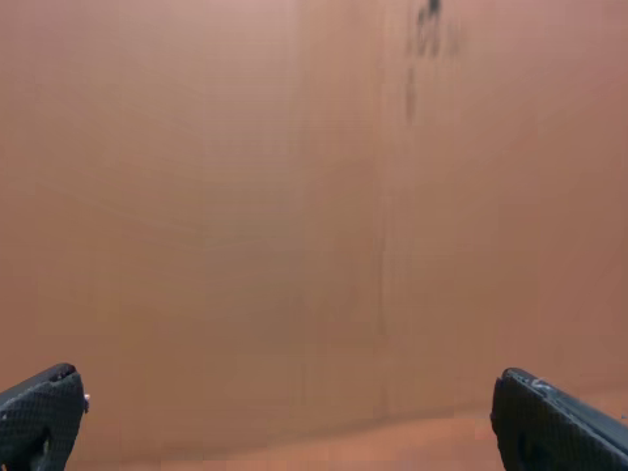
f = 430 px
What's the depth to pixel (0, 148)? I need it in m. 0.538 meters
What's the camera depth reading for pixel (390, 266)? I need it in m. 0.718 meters
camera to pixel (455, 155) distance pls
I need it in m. 0.739 meters
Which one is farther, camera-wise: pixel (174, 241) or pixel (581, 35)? Pixel (581, 35)
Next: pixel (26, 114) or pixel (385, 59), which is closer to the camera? Pixel (26, 114)
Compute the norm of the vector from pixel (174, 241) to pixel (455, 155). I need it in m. 0.486 meters
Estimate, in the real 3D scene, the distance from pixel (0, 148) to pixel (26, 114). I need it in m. 0.057 meters
